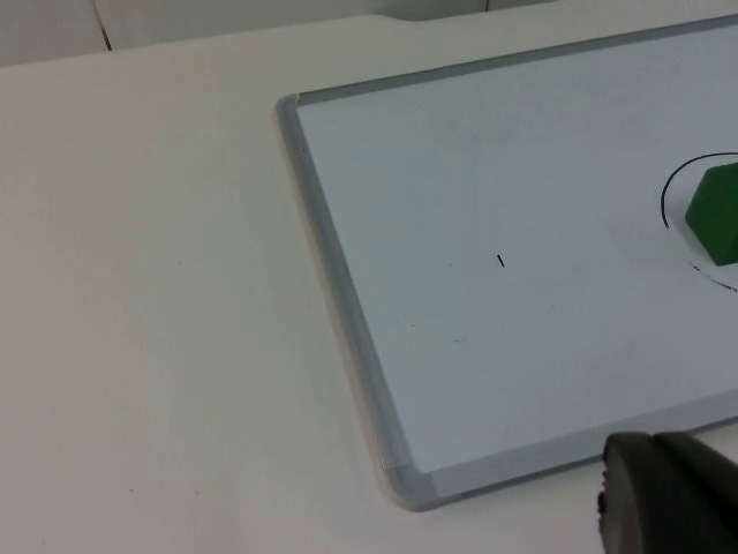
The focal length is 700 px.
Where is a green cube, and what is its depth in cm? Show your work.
Position in the image: (713, 208)
Endpoints: (712, 167), (712, 257)
Apparent size = 257 - 167 = 90 px
Real size ≈ 6.2 cm
Depth = focal length * real size / apparent size = 700 * 6.2 / 90 = 48.2 cm
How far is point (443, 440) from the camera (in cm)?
41.7
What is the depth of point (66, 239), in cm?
52.7
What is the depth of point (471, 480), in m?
0.40
